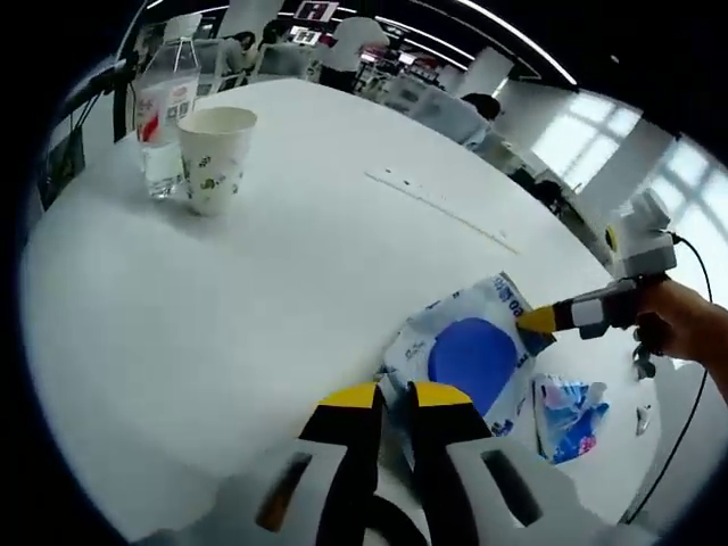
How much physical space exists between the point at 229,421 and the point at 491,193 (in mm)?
618

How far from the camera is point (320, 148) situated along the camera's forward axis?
30.6 centimetres

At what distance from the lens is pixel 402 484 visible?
0.111 m

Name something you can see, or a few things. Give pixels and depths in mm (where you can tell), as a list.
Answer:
- white table (284, 273): 168 mm
- paper cup (216, 154): 120 mm
- water bottle (165, 114)
- smaller blue packet (569, 415): 153 mm
- wet-wipe pack (472, 358): 175 mm

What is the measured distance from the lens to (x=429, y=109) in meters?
1.130

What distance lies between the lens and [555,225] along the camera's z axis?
0.758 meters

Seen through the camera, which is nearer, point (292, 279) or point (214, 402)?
point (214, 402)

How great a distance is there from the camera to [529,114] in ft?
10.978

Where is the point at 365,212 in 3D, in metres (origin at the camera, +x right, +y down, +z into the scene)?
(-0.025, -0.074, 0.254)

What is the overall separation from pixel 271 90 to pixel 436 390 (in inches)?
28.51

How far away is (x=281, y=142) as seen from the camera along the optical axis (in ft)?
0.909

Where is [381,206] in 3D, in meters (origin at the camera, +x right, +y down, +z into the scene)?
(-0.008, -0.087, 0.274)

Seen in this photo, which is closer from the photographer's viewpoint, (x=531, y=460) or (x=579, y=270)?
(x=531, y=460)

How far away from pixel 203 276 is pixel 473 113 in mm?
1503

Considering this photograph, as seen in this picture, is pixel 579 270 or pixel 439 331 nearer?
pixel 439 331

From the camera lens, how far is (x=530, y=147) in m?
3.263

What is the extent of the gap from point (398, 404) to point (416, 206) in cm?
25.5

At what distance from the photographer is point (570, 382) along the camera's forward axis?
225 millimetres
